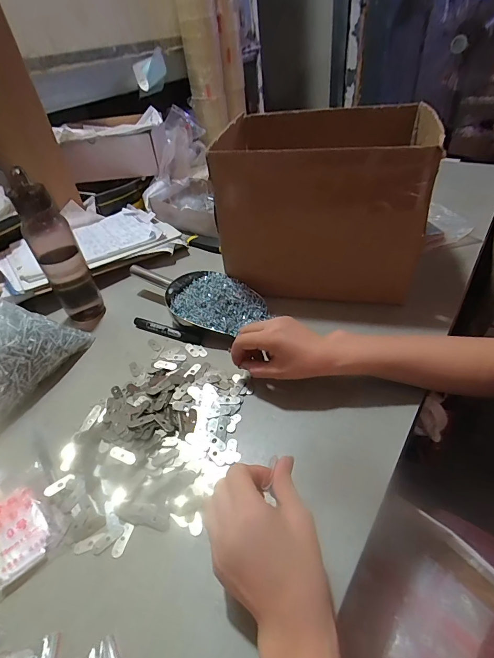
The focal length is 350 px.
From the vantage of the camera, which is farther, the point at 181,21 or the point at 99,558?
the point at 181,21

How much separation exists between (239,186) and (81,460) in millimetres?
411

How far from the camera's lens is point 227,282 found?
601 millimetres

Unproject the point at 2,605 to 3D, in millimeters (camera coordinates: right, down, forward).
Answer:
(-222, 252, 319)

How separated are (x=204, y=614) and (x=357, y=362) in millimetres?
296

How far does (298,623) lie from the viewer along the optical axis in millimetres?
249

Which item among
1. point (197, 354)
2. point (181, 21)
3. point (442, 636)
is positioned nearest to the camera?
point (442, 636)

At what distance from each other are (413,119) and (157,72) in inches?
31.83

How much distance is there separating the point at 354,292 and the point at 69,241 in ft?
1.540

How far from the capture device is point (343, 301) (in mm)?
604

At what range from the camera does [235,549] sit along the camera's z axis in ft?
0.883

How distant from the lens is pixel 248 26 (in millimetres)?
1265

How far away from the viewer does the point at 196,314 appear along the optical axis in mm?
563

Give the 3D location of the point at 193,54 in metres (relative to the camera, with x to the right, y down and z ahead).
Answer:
(-0.164, -0.847, 1.085)

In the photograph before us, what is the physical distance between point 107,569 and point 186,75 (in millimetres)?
1315

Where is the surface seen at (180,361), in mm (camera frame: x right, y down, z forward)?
(-101, 49, 533)

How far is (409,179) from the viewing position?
0.451 m

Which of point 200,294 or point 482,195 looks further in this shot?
point 482,195

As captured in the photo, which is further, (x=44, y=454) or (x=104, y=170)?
(x=104, y=170)

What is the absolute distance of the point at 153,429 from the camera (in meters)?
0.426

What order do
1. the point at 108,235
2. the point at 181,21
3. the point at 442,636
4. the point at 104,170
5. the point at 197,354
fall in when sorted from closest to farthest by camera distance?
the point at 442,636 → the point at 197,354 → the point at 108,235 → the point at 104,170 → the point at 181,21

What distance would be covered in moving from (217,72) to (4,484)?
4.014 ft

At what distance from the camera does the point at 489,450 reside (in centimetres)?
115.4
